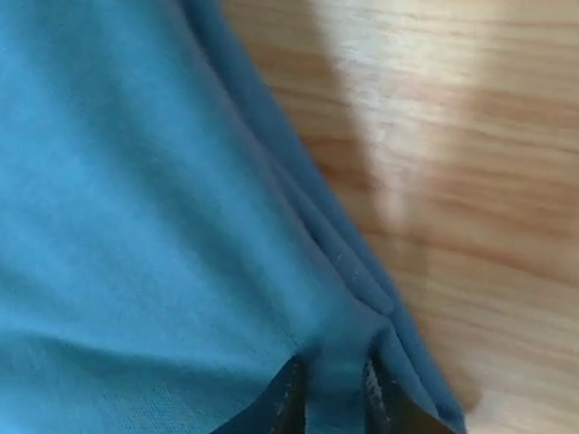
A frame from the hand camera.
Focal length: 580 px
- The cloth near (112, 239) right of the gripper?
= No
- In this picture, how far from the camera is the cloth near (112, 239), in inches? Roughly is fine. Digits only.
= 6
